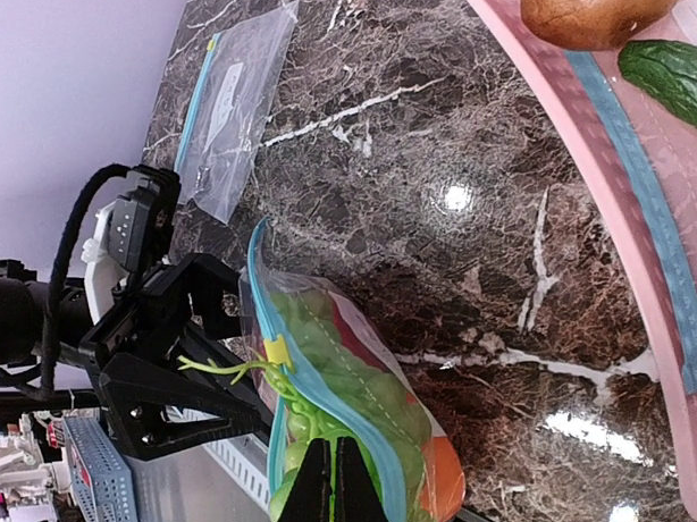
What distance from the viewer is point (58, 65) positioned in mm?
461

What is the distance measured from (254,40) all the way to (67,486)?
133.8 centimetres

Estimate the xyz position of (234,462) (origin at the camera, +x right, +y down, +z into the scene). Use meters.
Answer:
(-0.109, 0.196, 0.332)

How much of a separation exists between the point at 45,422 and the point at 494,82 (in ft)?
4.325

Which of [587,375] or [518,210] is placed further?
[518,210]

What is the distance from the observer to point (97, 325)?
18.2 cm

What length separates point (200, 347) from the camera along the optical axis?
1.251 ft

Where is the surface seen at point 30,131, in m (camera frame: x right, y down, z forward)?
(-0.514, -0.211, 0.457)

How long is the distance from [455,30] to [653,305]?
207 mm

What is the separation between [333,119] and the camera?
0.279 meters

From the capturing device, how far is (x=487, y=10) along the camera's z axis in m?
0.114

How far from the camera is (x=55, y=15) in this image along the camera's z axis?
0.426 m

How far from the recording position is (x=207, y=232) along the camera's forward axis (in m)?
0.391

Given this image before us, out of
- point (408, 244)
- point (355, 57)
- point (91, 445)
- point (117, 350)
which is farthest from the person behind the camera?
point (91, 445)

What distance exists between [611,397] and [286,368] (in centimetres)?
14.9

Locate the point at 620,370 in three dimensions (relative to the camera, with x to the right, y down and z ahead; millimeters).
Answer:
(127, 51, 146)

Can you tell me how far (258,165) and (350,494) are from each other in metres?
0.311

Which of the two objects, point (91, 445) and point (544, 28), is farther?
point (91, 445)

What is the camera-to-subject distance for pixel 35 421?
0.826 m

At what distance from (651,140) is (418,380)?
18.0 cm

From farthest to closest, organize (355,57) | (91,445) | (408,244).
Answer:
(91,445) → (355,57) → (408,244)

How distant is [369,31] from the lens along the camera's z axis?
26.0cm

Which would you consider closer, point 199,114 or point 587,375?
point 587,375
